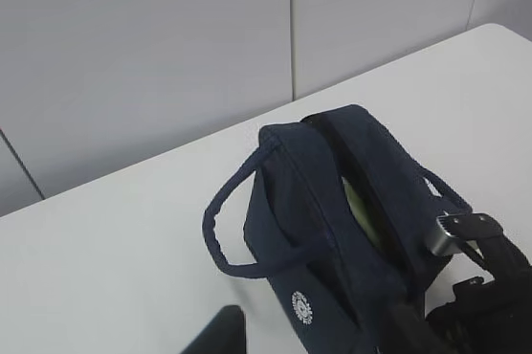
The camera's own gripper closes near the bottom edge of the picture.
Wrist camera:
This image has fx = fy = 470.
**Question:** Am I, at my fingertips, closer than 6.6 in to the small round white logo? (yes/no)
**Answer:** No.

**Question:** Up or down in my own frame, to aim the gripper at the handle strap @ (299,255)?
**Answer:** Down.

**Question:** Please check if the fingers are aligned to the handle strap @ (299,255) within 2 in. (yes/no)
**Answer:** No.

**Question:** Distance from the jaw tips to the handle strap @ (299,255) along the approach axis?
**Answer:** Approx. 9.9 in.

